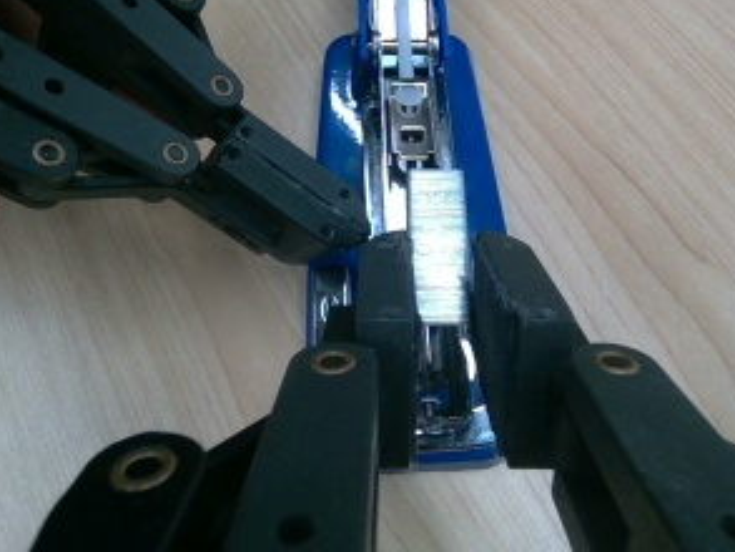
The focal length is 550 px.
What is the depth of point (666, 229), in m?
0.170
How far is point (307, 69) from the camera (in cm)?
18.7
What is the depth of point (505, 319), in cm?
7.6
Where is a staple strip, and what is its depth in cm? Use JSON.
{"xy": [437, 244], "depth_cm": 9.7}
